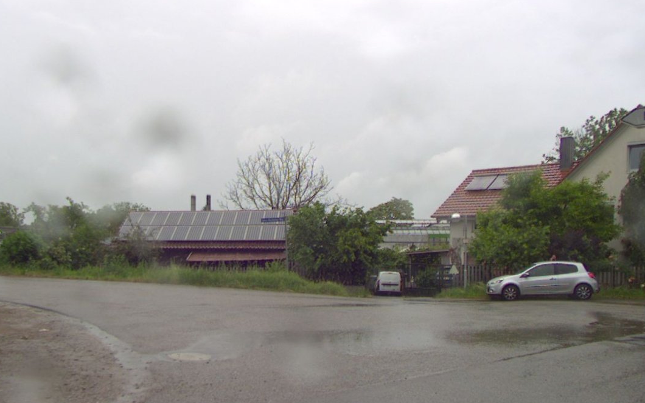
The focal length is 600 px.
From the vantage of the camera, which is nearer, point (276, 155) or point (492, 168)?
point (276, 155)

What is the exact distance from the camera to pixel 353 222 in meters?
29.7

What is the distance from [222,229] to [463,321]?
71.6ft

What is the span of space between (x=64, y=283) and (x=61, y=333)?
1000cm

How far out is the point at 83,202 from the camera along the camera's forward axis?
110ft

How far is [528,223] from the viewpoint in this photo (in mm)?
28691

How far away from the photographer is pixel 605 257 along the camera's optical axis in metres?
27.4

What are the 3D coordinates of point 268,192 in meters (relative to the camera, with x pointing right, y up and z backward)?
(-3.66, 0.54, -39.99)

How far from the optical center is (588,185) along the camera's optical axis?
3001 centimetres

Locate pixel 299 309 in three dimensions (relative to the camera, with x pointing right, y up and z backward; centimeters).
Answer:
(-57, -247, -1432)

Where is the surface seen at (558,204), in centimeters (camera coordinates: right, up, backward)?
(1095, -21, -3073)

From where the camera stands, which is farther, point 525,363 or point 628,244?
point 628,244

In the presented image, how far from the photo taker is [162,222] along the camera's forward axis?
3411cm

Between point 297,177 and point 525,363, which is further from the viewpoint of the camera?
point 297,177

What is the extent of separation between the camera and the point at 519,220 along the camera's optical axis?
32.5 meters

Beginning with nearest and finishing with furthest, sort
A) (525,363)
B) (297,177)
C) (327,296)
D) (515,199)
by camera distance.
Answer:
(525,363) → (327,296) → (515,199) → (297,177)

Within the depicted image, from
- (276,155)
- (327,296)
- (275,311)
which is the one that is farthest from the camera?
(276,155)

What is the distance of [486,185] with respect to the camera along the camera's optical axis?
1529 inches

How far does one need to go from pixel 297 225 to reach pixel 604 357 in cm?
2067

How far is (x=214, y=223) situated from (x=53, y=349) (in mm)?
26165

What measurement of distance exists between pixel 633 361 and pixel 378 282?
34899 millimetres

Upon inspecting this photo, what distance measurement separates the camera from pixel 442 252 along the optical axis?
43156 millimetres

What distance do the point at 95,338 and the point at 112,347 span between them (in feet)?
2.64
